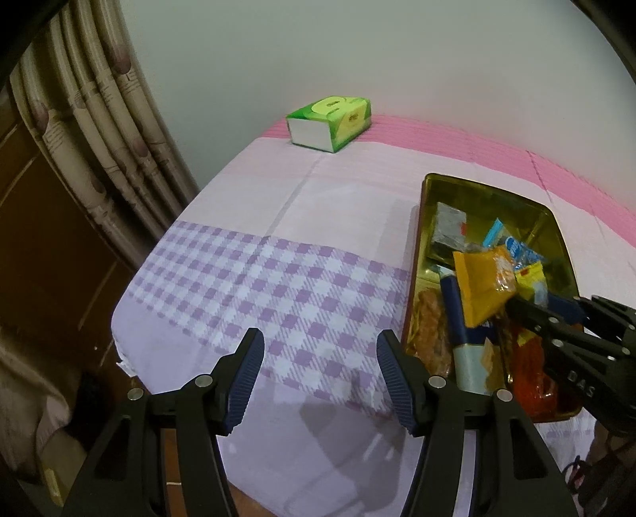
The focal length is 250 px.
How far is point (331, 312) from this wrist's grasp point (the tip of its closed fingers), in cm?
8.1

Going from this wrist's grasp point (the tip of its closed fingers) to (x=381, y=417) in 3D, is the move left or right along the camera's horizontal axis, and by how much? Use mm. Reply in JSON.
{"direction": "right", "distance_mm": 48}

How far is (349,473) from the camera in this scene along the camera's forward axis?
0.436 ft

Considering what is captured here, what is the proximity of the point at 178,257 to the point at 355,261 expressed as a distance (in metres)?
0.225

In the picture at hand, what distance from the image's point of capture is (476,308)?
0.152 metres

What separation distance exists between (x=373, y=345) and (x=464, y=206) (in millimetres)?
198

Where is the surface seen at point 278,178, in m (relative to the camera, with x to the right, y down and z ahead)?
(-0.060, -0.134, 0.344)

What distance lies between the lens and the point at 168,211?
2.749 feet

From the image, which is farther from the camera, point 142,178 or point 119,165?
point 142,178

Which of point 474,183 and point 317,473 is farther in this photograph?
point 474,183

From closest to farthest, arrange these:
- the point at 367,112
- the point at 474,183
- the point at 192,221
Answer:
the point at 474,183 < the point at 192,221 < the point at 367,112

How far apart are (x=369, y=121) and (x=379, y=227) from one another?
0.278 m

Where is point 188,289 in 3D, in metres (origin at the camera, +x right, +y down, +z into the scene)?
(-0.149, 0.023, 0.251)

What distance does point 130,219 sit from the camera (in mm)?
691

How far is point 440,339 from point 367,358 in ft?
0.197

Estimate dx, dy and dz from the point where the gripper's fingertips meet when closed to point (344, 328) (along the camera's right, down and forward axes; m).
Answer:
(0.022, 0.015, 0.071)

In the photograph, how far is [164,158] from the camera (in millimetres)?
722

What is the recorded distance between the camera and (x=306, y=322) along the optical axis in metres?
0.208

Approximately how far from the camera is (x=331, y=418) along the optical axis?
160 mm

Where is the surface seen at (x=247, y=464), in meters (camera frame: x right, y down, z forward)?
(-0.057, 0.156, 0.143)

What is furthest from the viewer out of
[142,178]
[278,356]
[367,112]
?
[142,178]

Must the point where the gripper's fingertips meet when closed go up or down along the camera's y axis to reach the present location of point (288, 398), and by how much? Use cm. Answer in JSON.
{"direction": "down", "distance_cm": 6.7}

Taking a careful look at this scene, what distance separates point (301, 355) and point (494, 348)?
0.521ft

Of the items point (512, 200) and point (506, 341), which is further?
point (512, 200)

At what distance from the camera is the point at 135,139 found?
23.05 inches

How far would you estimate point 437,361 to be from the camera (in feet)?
0.504

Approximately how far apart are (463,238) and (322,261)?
14.3cm
